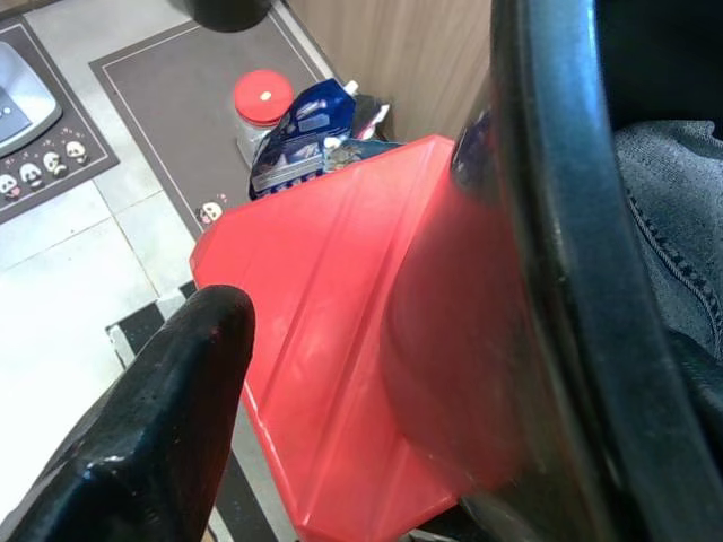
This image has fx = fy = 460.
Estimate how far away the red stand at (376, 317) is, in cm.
34.1
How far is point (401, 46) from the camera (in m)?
0.736
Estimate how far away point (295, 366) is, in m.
0.325
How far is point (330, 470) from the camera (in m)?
0.310
